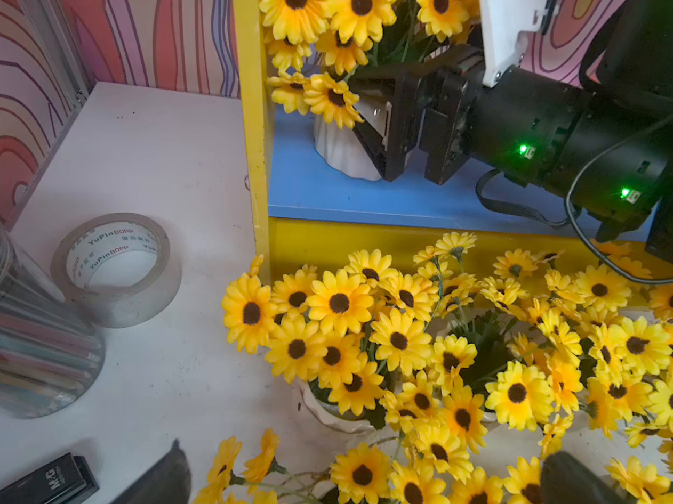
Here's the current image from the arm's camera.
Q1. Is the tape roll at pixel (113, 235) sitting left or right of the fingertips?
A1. left

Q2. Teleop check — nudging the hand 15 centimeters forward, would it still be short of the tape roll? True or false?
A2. true

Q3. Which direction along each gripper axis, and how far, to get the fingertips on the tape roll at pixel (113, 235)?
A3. left 25.5 centimeters, then down 4.8 centimeters, then forward 27.8 centimeters

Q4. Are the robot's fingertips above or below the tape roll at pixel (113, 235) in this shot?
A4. below

